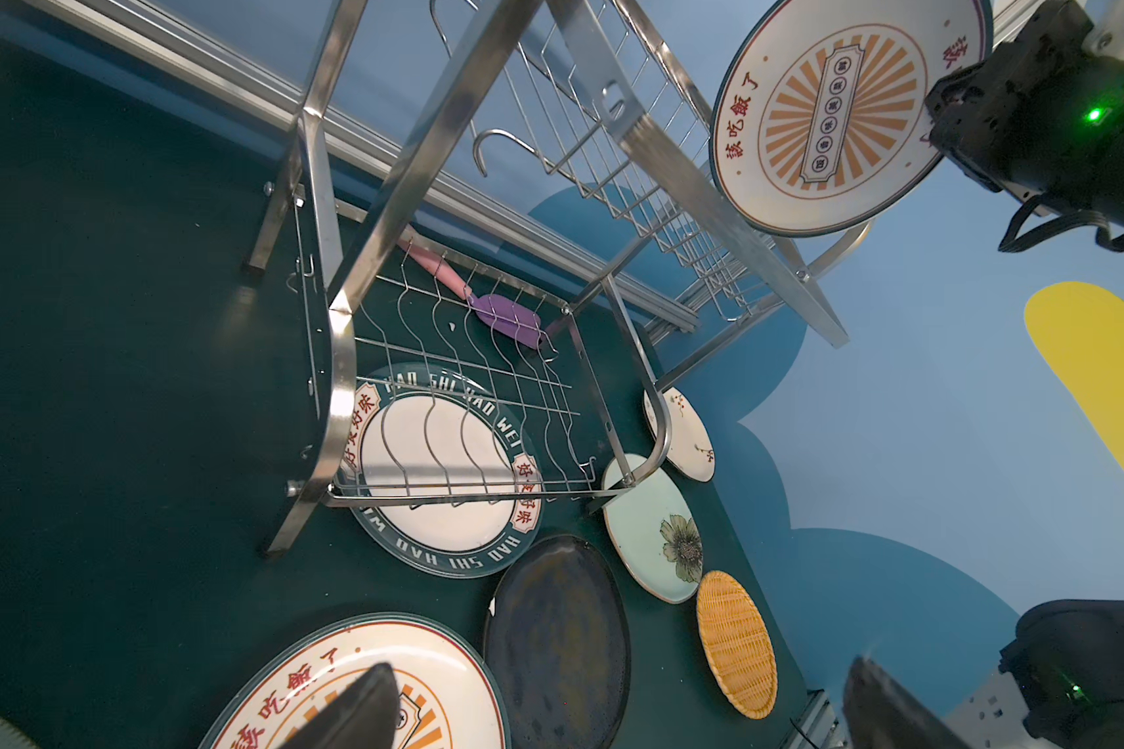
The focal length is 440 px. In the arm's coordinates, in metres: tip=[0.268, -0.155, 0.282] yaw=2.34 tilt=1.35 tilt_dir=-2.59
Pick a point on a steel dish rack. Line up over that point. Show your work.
Steel dish rack: pixel (580, 52)
Going straight down, the gripper lands: below the image
Error right in the image ≈ -0.067 m
Error up in the image ≈ 0.147 m
Image right, in the arm's axes = (cos(yaw), sin(yaw)) = (cos(2.34), sin(2.34)) = (-0.696, 0.718)
Image up, in the arm's axes = (-sin(yaw), cos(yaw)) = (-0.718, -0.696)
Move = error right × image right + error up × image up = -0.067 × (-0.696, 0.718) + 0.147 × (-0.718, -0.696) = (-0.059, -0.150) m
Goal = tip + move = (0.268, -0.155) + (-0.059, -0.150) = (0.209, -0.305) m
Distance to move = √((-0.059)² + (-0.150)²) = 0.161 m
Lined up already (within 0.02 m)? 0.161 ≥ 0.02, so no
